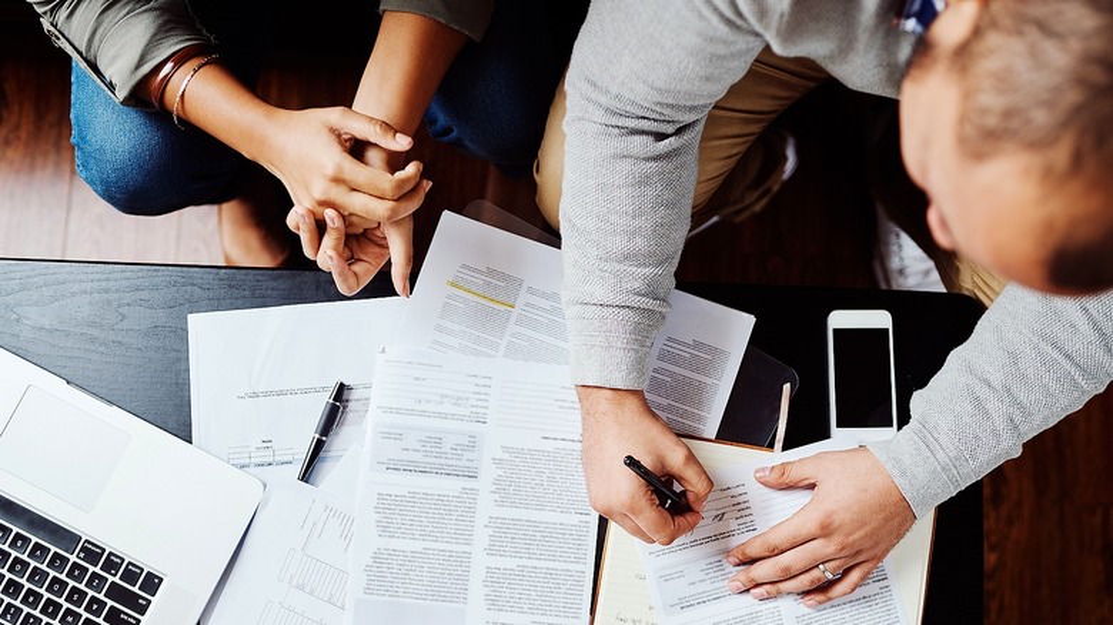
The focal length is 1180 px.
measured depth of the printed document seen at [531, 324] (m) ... 1.074
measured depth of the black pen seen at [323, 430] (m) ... 1.054
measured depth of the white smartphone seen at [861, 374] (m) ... 1.061
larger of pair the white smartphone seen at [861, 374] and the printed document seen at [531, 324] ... printed document
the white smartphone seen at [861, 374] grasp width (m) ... 0.059
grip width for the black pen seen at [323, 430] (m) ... 0.014
